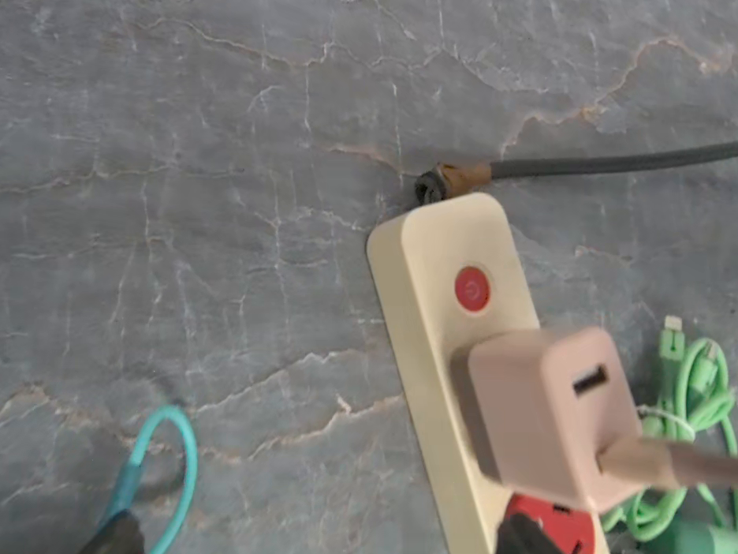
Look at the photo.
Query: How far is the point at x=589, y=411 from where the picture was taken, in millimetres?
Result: Around 143 mm.
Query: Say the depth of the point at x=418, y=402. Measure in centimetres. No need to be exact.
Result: Around 20 cm.
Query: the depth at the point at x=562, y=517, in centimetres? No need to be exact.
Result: Around 19 cm.
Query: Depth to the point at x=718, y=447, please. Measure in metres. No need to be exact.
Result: Around 0.27 m.
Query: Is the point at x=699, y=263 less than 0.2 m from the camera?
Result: No.
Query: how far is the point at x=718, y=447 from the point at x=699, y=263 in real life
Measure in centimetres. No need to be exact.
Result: Around 8 cm.
